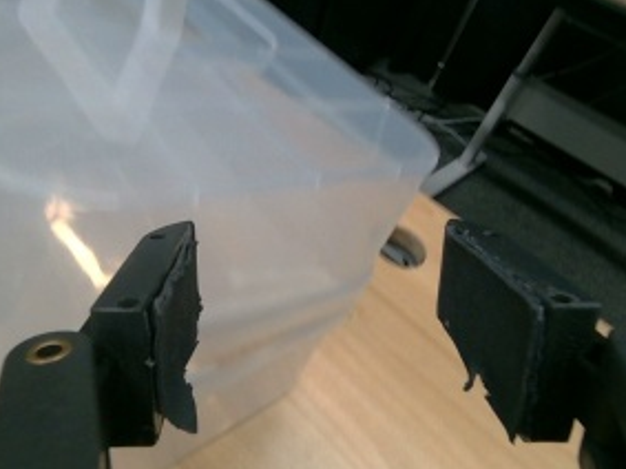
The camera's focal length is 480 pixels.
which one is more distant the point at (547, 410) or the point at (622, 144)
Answer in a sentence.
The point at (622, 144) sits farther back.
How far would I have to move to get from the point at (622, 144) to the point at (547, 410) in a straight line? No need to be exact. Tell me briefly.
Close to 1.7 m.
Given the point at (591, 213) and the point at (498, 286), return the one closer to the camera. Answer in a sentence.
The point at (498, 286) is closer to the camera.
Which is further into the scene, the point at (554, 217) or the point at (514, 259)? Answer in a sentence.
The more distant is the point at (554, 217).
Say the depth of the point at (587, 255). No need to be exact. Answer in a sentence.
That's 1.6 m.
Measure the straight-line distance from the point at (587, 255) to the point at (498, 286). No need to be exact. Tell me briefly.
Just about 1.8 m.
